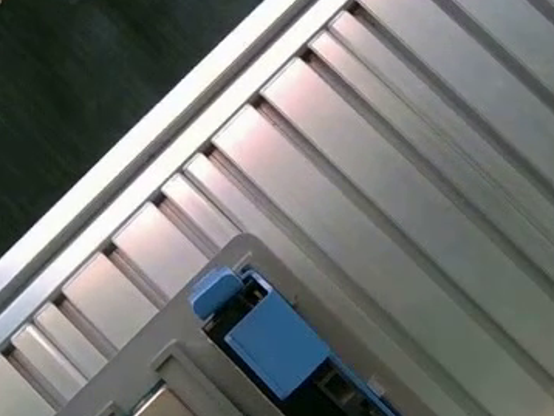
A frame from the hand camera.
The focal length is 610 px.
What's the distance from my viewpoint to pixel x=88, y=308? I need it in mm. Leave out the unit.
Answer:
336
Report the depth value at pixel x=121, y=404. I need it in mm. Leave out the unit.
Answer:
322
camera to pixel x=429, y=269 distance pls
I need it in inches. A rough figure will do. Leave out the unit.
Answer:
13
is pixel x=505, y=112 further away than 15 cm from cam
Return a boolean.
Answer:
true
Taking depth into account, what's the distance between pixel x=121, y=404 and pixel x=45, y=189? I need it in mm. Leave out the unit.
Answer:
926
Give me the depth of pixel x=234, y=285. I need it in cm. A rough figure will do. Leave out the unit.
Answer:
18
